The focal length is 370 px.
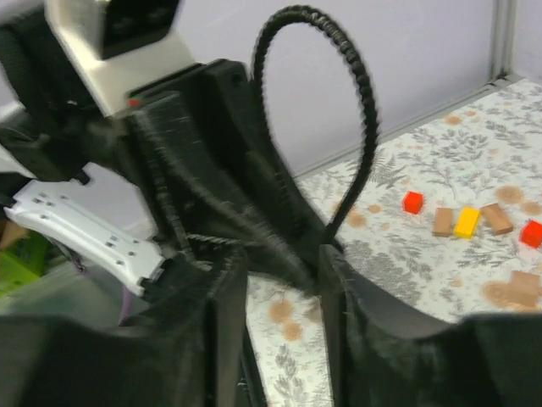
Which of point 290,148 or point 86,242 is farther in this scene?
point 290,148

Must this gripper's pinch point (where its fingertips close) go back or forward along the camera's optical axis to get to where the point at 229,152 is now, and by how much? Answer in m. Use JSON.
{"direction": "forward", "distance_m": 0.057}

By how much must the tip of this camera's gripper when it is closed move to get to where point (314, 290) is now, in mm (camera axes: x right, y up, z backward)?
(17, -24, -36)

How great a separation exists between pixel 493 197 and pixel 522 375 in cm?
63.5

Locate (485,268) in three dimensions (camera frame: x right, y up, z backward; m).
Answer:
(0.299, -0.090, -0.495)

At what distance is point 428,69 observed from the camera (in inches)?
30.59

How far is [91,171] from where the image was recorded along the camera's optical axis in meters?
0.733

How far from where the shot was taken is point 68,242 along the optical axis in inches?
18.84

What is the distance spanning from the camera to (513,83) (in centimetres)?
74.6

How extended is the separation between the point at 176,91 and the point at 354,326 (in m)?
0.141

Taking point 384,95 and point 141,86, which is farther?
point 384,95

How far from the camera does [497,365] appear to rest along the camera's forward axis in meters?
0.031

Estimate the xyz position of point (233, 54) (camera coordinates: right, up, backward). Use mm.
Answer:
(-67, 265, -659)

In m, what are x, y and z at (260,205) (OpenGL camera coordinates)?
(-0.006, -0.001, -0.210)

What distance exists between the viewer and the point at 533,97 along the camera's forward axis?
0.694 metres

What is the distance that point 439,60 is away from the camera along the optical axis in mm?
768

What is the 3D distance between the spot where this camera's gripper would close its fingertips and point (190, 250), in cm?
8.2

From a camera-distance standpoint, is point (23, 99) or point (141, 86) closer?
point (141, 86)

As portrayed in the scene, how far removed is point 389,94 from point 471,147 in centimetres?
21.7

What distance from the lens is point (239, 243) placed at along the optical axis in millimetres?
192

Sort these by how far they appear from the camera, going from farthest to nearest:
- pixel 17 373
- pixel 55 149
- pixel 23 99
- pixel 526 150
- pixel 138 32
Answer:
pixel 526 150
pixel 55 149
pixel 23 99
pixel 138 32
pixel 17 373

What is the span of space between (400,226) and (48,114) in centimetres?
50.7

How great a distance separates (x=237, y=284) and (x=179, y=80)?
0.111 meters

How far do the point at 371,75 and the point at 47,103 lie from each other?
2.140 feet

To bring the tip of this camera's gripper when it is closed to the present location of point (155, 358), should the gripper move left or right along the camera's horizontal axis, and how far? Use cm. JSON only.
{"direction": "left", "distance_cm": 2.0}

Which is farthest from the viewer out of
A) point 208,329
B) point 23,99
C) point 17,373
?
point 23,99

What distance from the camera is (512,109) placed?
691 millimetres
